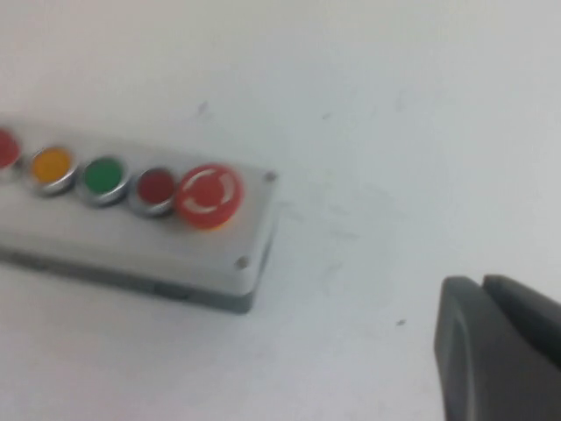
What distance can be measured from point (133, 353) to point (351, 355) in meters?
0.142

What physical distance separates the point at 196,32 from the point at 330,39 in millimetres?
124

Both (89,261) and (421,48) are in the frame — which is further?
(421,48)

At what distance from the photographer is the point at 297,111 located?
1.467ft

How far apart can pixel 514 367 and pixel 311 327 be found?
0.308 metres

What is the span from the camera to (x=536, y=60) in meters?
0.472

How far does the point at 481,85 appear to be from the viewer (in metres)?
0.460

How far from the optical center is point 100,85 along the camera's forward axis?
462 millimetres

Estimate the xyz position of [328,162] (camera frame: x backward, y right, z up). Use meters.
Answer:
(-0.423, 0.044, 0.043)

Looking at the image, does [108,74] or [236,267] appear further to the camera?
[108,74]

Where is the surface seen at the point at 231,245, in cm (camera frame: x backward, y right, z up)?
(-31.1, -2.4, -1.7)

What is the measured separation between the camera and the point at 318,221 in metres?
0.397

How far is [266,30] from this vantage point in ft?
1.613

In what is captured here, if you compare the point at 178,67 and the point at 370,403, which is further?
the point at 178,67

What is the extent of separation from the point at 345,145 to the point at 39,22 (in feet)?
1.022

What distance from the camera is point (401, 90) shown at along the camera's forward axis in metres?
0.457

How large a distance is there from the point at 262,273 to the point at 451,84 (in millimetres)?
239

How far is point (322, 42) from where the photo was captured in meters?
0.484

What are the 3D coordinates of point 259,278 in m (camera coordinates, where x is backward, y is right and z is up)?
(-0.373, -0.010, -0.044)

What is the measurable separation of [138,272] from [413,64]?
0.306 metres

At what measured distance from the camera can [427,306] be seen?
0.363 meters
